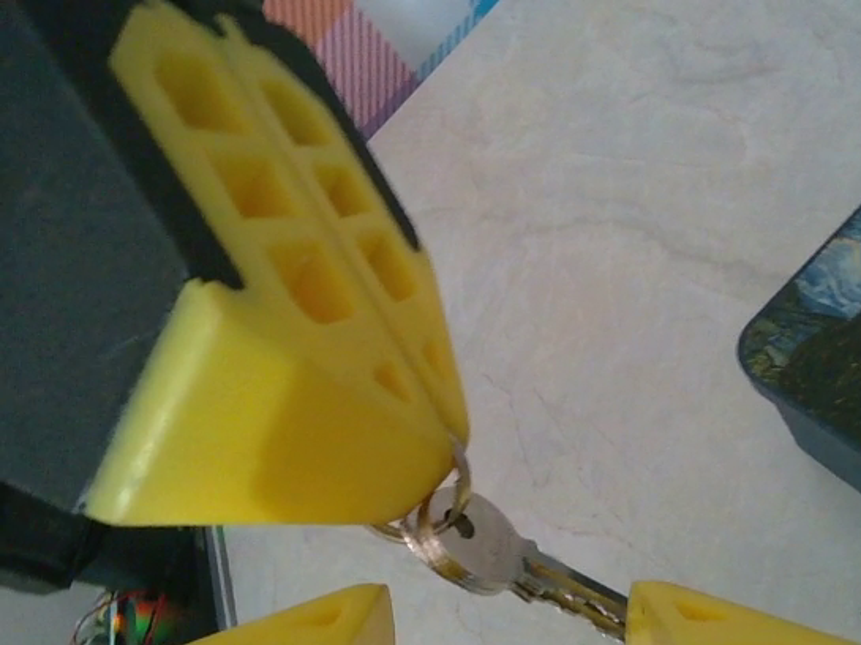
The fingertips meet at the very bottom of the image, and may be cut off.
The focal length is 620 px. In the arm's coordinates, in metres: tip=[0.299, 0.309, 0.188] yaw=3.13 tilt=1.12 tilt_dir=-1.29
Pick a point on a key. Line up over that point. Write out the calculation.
Key: pixel (479, 554)
Where the gripper would land: (508, 615)
Offset right in the picture ≈ 0.002 m
Offset up in the picture ≈ 0.006 m
Picture right, in the arm's axes = (cos(yaw), sin(yaw)) = (cos(3.13), sin(3.13)) = (-1.000, 0.012)
Picture up, in the arm's axes = (-sin(yaw), cos(yaw)) = (-0.012, -1.000)
Move = offset right × picture right + offset up × picture up = 0.002 × (-1.000, 0.012) + 0.006 × (-0.012, -1.000) = (-0.002, -0.006) m
Target = tip + move = (0.299, 0.309) + (-0.002, -0.006) = (0.297, 0.303) m
Length of the move = √((-0.002)² + (-0.006)²) = 0.006 m
Lined up to begin with (within 0.02 m)? 0.006 < 0.02, so yes
